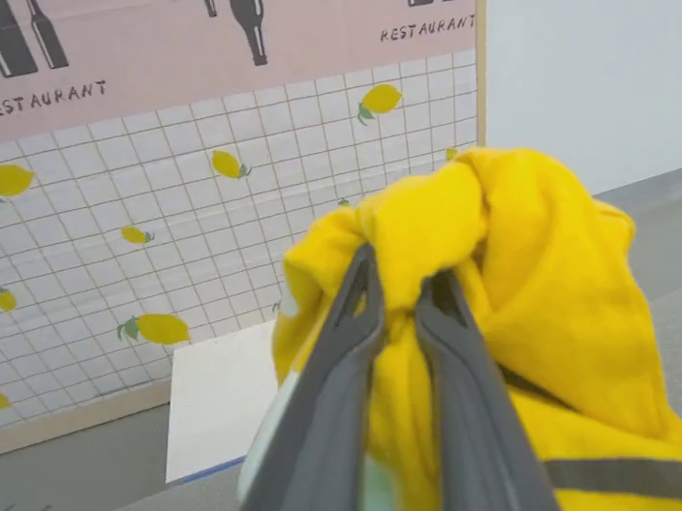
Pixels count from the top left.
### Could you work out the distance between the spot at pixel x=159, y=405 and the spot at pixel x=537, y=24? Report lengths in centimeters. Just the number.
115.5

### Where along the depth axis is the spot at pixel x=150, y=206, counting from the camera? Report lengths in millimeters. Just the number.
799

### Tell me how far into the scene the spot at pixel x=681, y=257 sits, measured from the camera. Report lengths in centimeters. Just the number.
114.6

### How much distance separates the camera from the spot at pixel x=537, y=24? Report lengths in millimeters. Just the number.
969

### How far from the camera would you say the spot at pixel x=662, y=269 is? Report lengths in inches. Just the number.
44.4

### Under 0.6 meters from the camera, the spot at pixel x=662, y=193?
No

